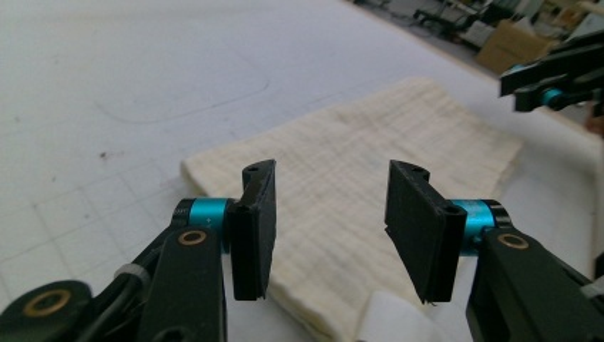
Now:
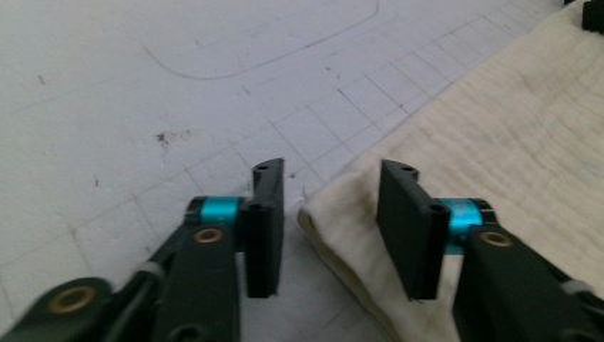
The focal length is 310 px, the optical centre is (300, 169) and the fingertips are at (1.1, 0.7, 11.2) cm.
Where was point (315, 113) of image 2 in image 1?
[213, 145]
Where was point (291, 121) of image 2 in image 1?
[195, 149]
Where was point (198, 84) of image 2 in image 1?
[133, 126]
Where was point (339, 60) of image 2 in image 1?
[235, 115]
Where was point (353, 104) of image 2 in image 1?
[240, 141]
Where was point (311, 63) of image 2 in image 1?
[214, 116]
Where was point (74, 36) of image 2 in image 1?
[44, 94]
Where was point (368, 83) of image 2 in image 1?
[252, 129]
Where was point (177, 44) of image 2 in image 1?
[120, 102]
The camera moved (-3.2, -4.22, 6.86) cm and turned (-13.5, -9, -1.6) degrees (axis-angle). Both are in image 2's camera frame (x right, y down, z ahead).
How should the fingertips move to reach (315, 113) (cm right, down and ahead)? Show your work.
Same point in image 1: (213, 145)
Lens distortion: small
With the camera's turn undone = (213, 145) rotated by (13.5, 9, 1.6) degrees = (263, 69)
Disparity in x = 263 - 315 = -52 px
Pixels from centre = 263 - 300 = -37 px
Depth = (focal length * move right - pixels from centre * move ahead) / disparity = (310 * (-3.2) - (-37) * 6.86) / (-52) = (-992 - (-253.82)) / (-52) = -738.18 / (-52) = 14.2 cm
Right of the camera = (x - centre x) * depth / focal length = (315 - 300) * 14.2 / 310 = 0.7 cm
Down from the camera = (y - centre y) * depth / focal length = (113 - 169) * 14.2 / 310 = -2.6 cm
From the fingertips = (right, down, depth) - fingertips = (0.7, -2.6, 14.2) - (1.1, 0.7, 11.2) = (-0.4, -3.3, 3.0) cm
Between the fingers? no
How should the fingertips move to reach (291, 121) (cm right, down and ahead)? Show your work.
Same point in image 1: (195, 149)
Lens distortion: small
With the camera's turn undone = (195, 149) rotated by (13.5, 9, 1.6) degrees = (245, 73)
Disparity in y = 73 - 121 = -48 px
Pixels from centre = 73 - 169 = -96 px
Depth = (focal length * move down - pixels from centre * move ahead) / disparity = (310 * (-4.22) - (-96) * 6.86) / (-48) = (-1308.2 - (-658.56)) / (-48) = -649.64 / (-48) = 13.5 cm
Right of the camera = (x - centre x) * depth / focal length = (291 - 300) * 13.5 / 310 = -0.4 cm
Down from the camera = (y - centre y) * depth / focal length = (121 - 169) * 13.5 / 310 = -2.1 cm
From the fingertips = (right, down, depth) - fingertips = (-0.4, -2.1, 13.5) - (1.1, 0.7, 11.2) = (-1.5, -2.8, 2.3) cm
Between the fingers? no
